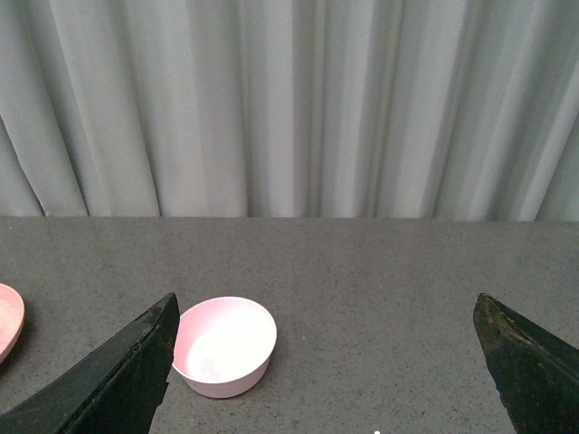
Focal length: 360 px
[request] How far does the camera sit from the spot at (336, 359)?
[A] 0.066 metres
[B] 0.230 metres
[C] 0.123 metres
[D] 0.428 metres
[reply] D
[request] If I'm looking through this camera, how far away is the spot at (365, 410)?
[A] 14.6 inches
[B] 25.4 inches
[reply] A
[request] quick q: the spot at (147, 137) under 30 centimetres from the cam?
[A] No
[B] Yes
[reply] A
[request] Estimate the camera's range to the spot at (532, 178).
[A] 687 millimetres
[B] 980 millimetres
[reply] A
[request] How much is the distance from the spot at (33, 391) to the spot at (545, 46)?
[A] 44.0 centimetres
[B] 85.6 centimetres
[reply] B
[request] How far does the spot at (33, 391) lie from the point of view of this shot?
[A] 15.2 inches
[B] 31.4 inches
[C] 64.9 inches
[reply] A
